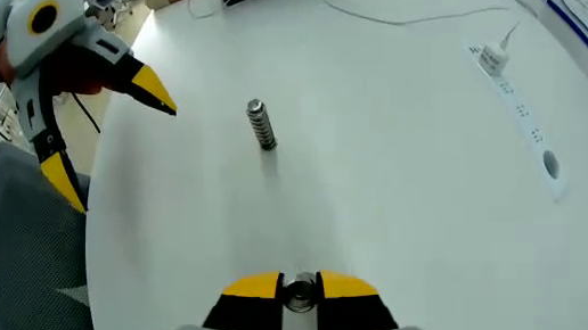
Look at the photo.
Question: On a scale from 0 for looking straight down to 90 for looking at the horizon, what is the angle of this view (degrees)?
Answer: 27

